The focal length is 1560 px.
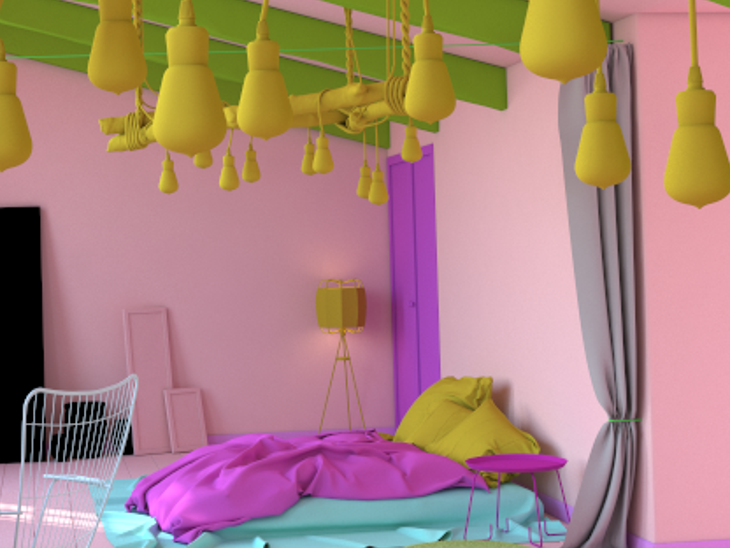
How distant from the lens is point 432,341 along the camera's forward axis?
42.5 feet

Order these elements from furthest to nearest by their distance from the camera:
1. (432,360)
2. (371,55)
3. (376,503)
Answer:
(432,360) → (371,55) → (376,503)

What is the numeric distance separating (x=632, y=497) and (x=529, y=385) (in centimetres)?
184

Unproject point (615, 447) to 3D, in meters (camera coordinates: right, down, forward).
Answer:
(1.36, 0.94, 8.63)

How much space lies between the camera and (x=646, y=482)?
849 centimetres

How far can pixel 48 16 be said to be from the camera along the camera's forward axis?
11.8 meters

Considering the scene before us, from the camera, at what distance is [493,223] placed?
1107cm

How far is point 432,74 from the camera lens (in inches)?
120

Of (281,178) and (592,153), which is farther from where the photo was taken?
(281,178)

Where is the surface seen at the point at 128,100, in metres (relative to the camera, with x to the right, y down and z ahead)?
(-2.11, -1.55, 13.78)

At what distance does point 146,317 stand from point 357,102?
6748mm

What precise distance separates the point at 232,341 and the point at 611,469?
233 inches

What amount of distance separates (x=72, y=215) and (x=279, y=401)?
250cm

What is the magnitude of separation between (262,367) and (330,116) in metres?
5.73

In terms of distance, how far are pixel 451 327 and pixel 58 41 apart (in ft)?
14.3

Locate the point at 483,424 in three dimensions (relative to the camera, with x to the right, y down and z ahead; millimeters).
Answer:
(761, 969, 10176)

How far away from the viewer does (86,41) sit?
1187 centimetres

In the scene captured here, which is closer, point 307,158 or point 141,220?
point 307,158

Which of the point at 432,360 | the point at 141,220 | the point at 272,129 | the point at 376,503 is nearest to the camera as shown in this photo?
the point at 272,129

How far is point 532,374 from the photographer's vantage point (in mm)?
10335

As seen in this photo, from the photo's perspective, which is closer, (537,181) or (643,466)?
(643,466)

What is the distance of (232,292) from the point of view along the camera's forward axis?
14.0 metres

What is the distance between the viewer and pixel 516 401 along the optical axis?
1070 centimetres
